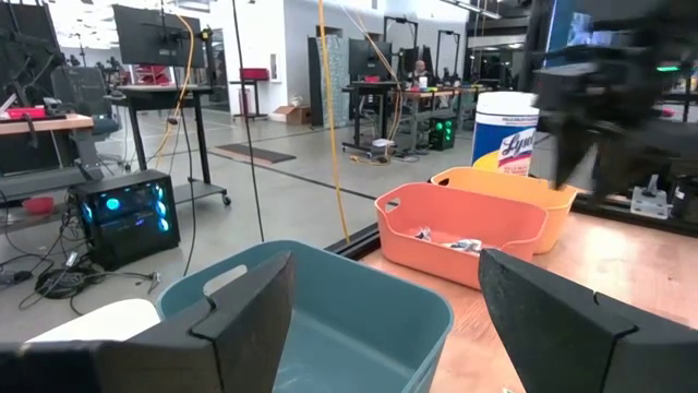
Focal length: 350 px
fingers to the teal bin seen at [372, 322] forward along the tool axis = 161 millimeters.
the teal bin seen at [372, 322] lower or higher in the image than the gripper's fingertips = Lower.
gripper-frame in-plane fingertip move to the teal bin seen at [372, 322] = Right by 7 millimeters, down by 153 millimeters.
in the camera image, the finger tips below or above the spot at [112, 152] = Below.
